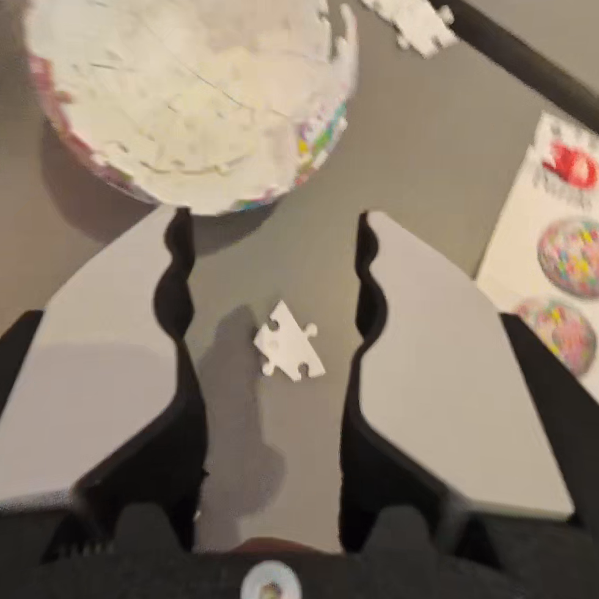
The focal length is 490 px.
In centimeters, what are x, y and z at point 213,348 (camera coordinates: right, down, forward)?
(-4.4, 2.2, 24.7)

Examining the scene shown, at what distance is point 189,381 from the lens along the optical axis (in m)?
0.08

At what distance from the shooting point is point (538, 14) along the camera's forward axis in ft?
0.94

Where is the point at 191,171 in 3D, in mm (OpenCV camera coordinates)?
(-54, -65, 236)

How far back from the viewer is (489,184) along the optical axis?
271 mm

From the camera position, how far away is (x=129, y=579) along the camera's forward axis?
0.171 feet

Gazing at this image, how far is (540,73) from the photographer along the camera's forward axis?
0.927ft

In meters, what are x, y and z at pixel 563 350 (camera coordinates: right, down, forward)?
(0.134, 0.023, 0.262)

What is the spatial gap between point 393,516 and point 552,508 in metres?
0.02

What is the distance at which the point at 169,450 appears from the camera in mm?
70

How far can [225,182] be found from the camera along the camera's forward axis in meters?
0.23

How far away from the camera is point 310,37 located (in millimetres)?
210

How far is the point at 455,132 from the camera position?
273mm
